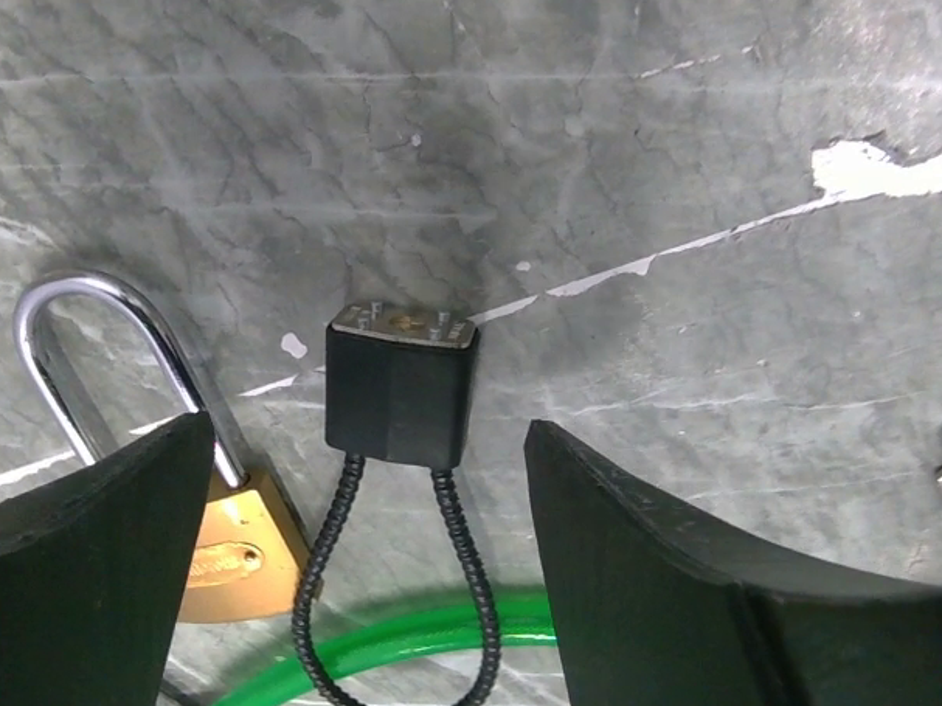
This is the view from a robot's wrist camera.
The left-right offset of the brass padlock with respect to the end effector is 3.6 cm to the left.
